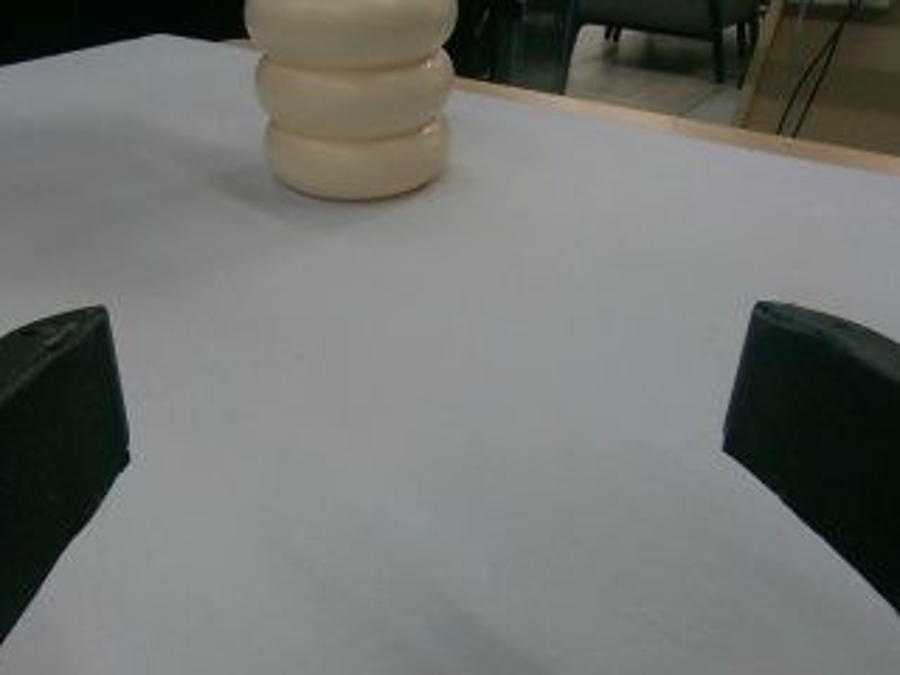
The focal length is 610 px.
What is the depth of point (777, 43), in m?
1.25
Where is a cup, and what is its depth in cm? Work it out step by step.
Location: (355, 91)
Endpoints: (260, 99), (445, 99)
Size in the image = 445 - 260 = 185 px
True size ~ 9.3 cm
Distance from the camera = focal length * true size / size in the image = 610 * 9.3 / 185 = 30.7 cm
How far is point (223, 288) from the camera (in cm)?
25.8
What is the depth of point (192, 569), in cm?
15.3
